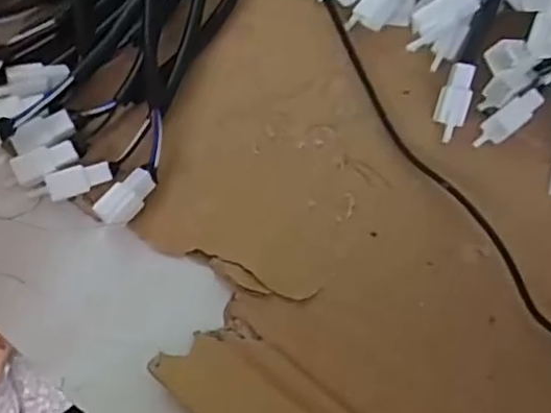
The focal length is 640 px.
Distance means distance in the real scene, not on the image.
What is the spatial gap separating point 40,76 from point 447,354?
23.8cm

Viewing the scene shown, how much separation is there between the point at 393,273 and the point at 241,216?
0.08 m

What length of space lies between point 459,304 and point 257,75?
0.517 feet

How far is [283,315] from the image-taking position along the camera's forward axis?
11.40 inches

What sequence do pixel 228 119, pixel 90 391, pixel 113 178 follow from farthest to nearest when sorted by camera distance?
pixel 228 119 → pixel 113 178 → pixel 90 391

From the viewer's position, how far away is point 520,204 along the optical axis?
329 mm

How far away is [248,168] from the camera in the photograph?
1.051 feet

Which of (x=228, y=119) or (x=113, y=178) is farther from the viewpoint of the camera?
(x=228, y=119)

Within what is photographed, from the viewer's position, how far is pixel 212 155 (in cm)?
32.1

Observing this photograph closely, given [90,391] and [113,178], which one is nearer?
[90,391]

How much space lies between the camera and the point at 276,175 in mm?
320

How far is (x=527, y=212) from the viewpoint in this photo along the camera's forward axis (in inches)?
12.91

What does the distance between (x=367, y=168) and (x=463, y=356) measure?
10.2 cm

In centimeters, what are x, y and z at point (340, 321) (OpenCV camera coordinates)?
(3.0, 5.3, 29.3)

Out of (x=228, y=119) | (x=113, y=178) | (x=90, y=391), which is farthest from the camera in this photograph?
(x=228, y=119)

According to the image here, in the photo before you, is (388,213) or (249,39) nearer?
(388,213)

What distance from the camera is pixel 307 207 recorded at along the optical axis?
0.31 metres

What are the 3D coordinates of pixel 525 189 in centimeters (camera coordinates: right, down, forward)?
(12.6, -0.8, 33.3)

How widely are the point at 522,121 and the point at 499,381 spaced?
0.434 feet

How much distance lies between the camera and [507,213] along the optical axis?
1.071ft

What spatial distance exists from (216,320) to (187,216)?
54 millimetres

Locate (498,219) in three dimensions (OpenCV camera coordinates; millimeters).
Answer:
(110, 7, 324)

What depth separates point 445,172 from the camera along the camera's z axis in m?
0.33
